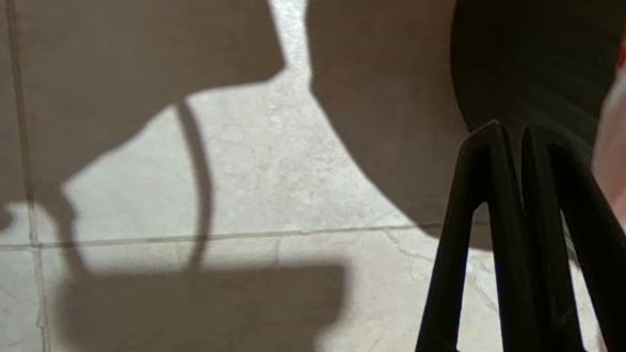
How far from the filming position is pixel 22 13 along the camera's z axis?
33.4cm

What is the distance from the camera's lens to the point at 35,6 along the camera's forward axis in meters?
0.33

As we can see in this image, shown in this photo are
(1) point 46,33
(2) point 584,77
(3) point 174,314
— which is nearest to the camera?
(2) point 584,77

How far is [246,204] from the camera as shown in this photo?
383 millimetres

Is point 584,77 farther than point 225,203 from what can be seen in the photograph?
No

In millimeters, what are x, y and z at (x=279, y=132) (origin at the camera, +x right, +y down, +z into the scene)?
(-16, -23, 371)

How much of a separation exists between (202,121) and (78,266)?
98 millimetres

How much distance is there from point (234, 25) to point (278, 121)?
0.05m

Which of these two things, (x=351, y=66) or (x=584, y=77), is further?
(x=351, y=66)

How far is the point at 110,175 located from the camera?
0.37 m

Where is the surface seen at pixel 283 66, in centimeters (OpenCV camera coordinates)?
(-1.4, -5.5, 35.9)

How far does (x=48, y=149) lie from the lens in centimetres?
35.8

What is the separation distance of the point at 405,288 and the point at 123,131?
184 mm

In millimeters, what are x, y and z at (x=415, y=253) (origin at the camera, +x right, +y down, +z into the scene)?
(61, 46, 415)

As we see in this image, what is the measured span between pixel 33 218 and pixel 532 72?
250 millimetres

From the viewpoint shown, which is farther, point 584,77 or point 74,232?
point 74,232

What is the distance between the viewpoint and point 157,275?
390 mm

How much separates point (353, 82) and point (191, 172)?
0.309 feet

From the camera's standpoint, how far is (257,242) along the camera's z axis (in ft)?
1.28

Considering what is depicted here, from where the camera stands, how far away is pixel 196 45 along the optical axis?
1.145 ft

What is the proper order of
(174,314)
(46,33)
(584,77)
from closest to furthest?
(584,77), (46,33), (174,314)

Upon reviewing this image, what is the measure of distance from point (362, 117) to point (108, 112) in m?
0.12

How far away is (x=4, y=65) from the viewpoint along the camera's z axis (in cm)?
34.1
